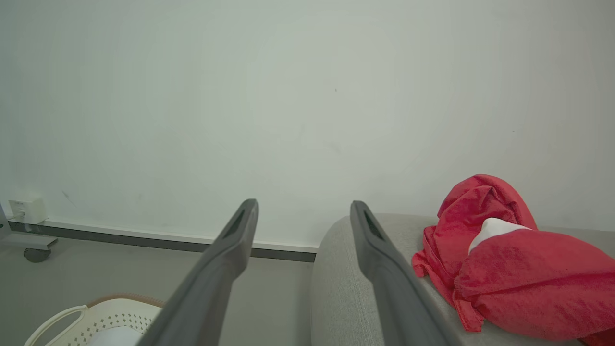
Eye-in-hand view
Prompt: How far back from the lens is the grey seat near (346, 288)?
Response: Roughly 36.0 centimeters

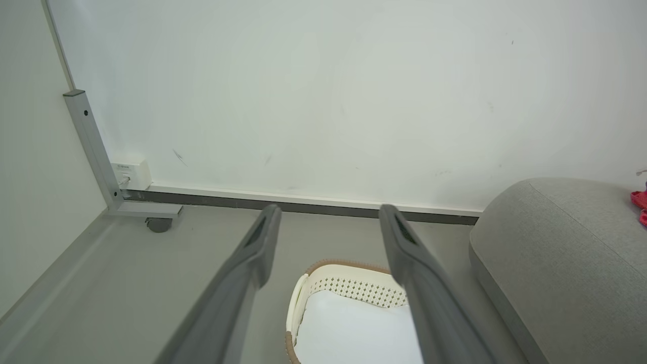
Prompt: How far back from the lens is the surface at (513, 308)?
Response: Roughly 52.9 centimeters

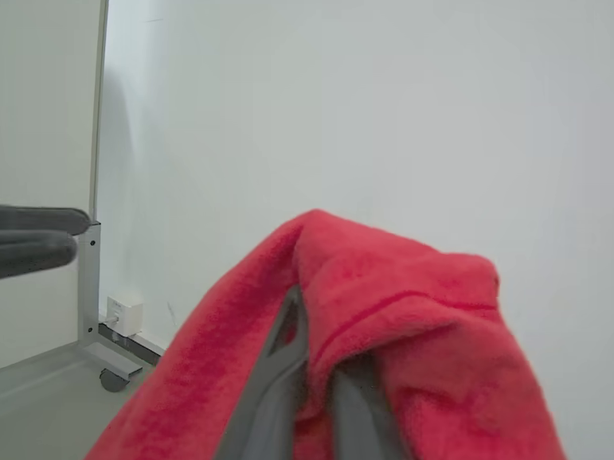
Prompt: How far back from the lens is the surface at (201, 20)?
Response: Roughly 86.8 centimeters

